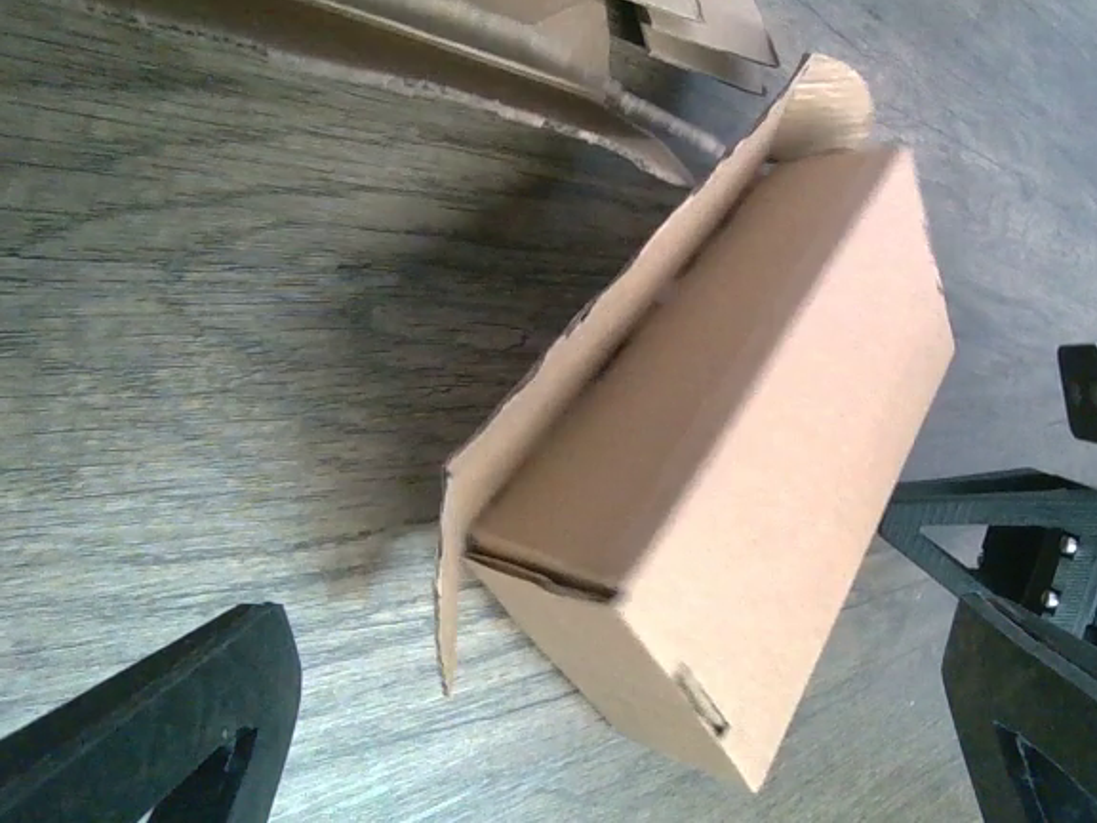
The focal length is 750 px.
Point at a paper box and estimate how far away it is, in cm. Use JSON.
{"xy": [743, 461], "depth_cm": 18.0}
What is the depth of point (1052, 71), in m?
0.530
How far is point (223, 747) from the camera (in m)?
0.080
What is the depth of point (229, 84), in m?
0.170
